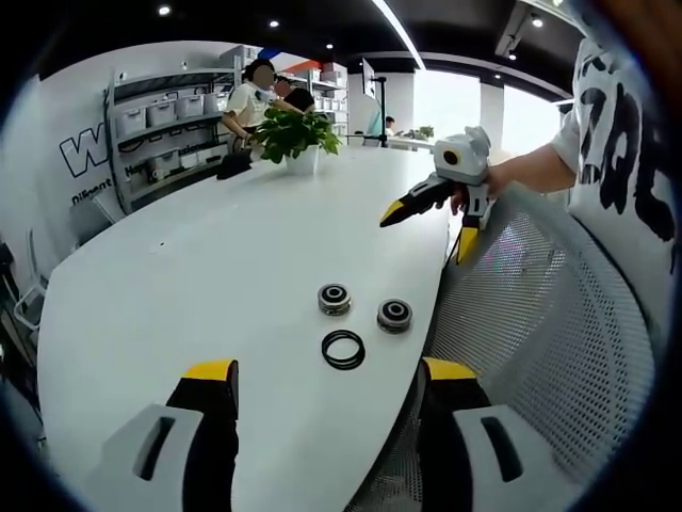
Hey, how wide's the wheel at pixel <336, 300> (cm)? 4.1cm or so.
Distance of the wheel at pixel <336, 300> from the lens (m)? Depth: 0.275m.
